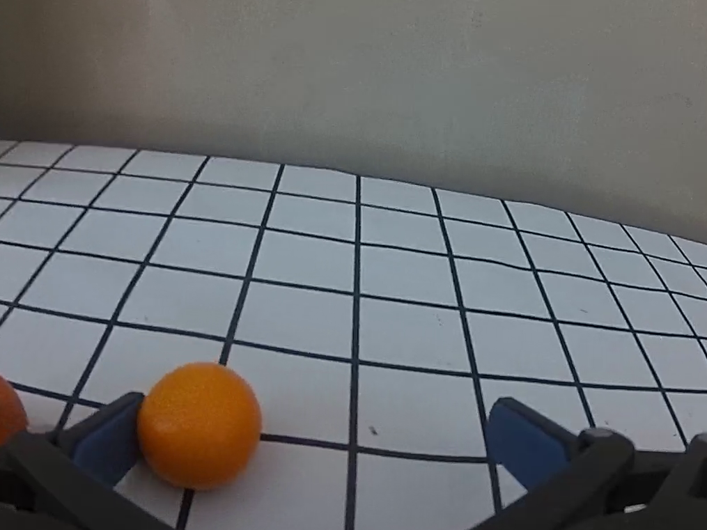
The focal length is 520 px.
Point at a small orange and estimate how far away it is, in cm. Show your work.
Location: (199, 419)
Opposite edges: (157, 383), (243, 469)
Span in the image = √((243 - 157)² + (469 - 383)²) = 122 px
Real span ≈ 3.0 cm
Distance from the camera = focal length × real span / span in the image = 520 × 3.0 / 122 = 12.8 cm
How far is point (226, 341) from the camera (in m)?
0.195
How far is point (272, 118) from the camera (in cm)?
33.3
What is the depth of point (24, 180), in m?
0.273
